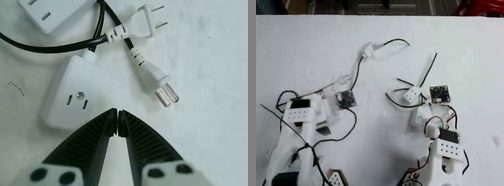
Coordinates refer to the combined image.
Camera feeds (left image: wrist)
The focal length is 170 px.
Report the depth value at the white outlet located at [73, 95].
A: 11 cm
B: 8 cm
A
Give your best guess for how wide the white outlet located at [73, 95] is.
A: 2 cm
B: 3 cm
B
Let me know the length of the white outlet located at [73, 95]. A rough figure will do.
5 cm.
